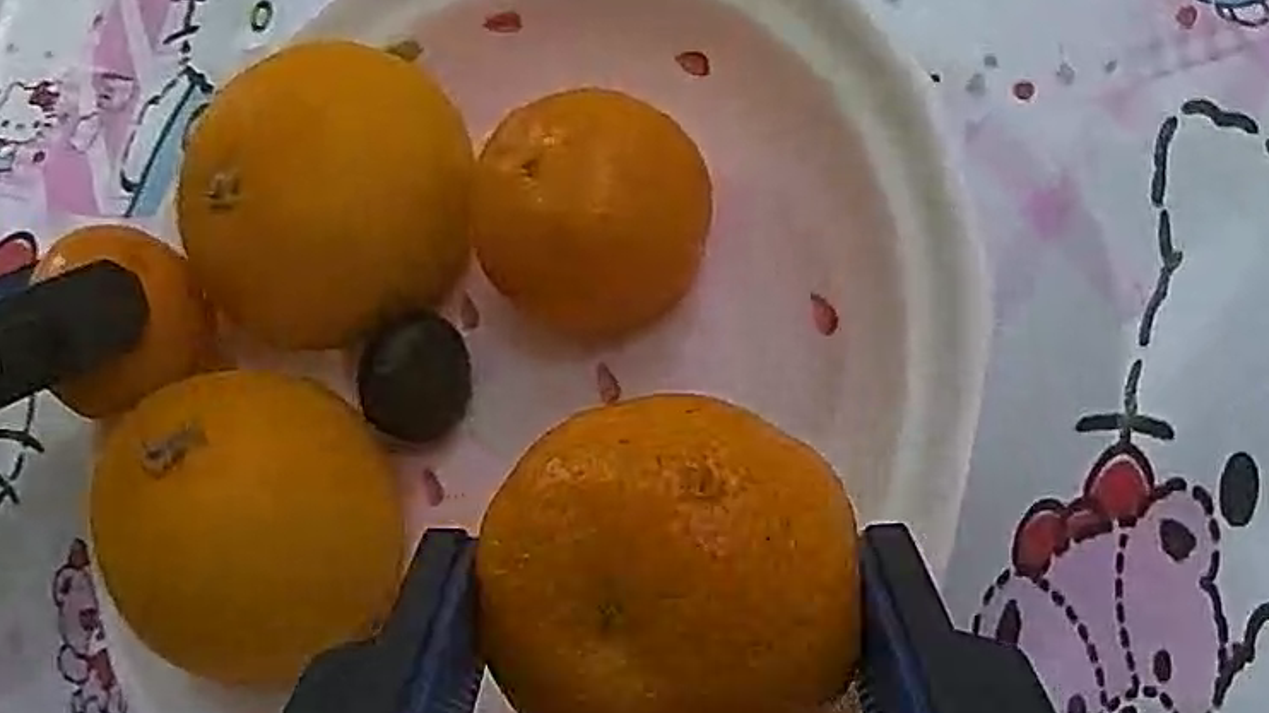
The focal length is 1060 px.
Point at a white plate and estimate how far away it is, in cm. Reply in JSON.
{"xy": [837, 313], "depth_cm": 17.3}
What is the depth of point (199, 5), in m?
0.281
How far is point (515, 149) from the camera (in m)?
0.178
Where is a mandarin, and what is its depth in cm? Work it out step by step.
Pixel: (666, 544)
Endpoints: (478, 591), (857, 591)
Apparent size = 857 - 478 = 379 px
True size ~ 3.8 cm
Depth = focal length * true size / apparent size = 1060 * 3.8 / 379 = 10.6 cm
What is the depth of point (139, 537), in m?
0.167
